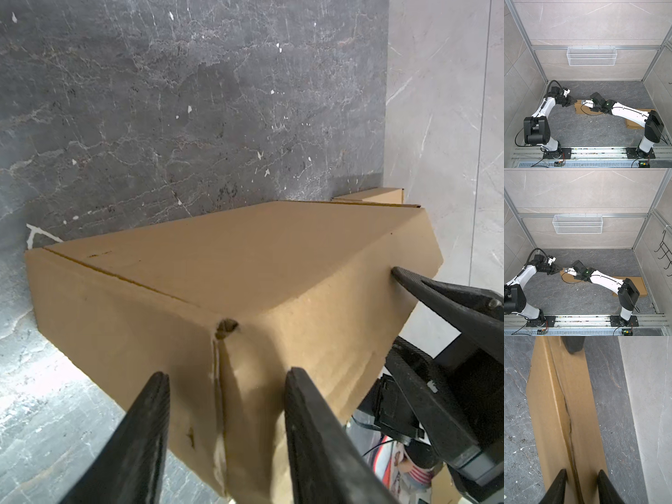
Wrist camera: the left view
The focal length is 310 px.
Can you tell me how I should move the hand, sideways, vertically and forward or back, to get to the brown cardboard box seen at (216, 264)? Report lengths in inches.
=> 0.1 inches to the left, 0.3 inches up, 2.0 inches forward
